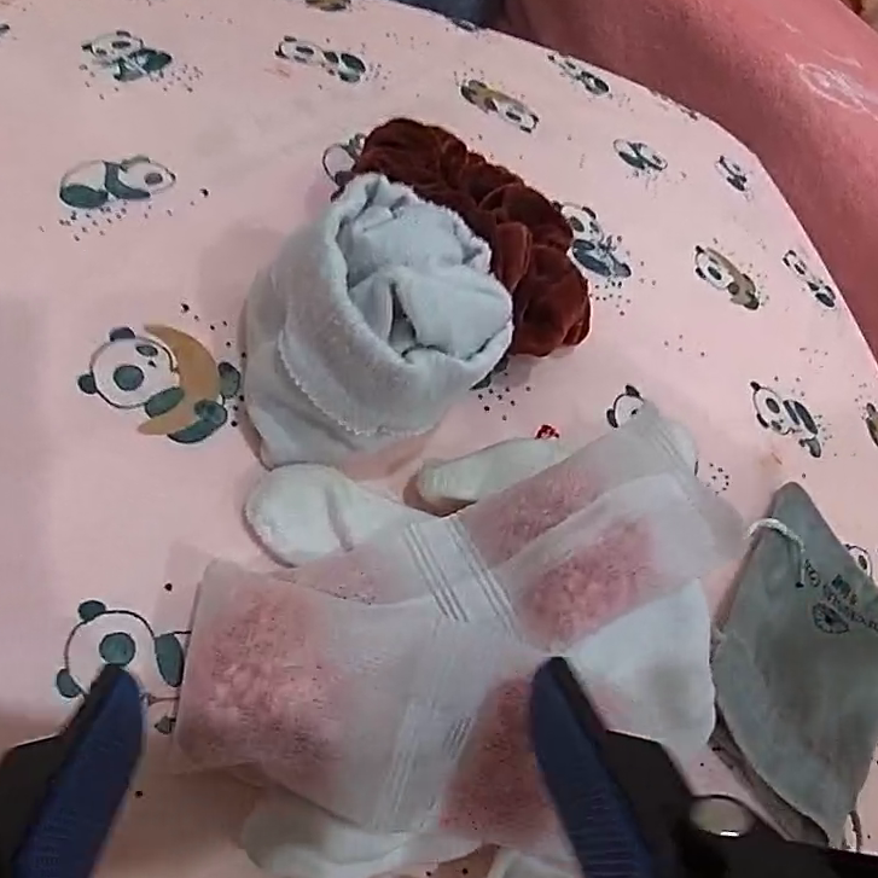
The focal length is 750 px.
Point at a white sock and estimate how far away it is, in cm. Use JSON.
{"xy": [306, 510], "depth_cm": 15.5}
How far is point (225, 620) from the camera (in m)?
0.124
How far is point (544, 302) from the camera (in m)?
0.179
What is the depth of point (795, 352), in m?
0.253
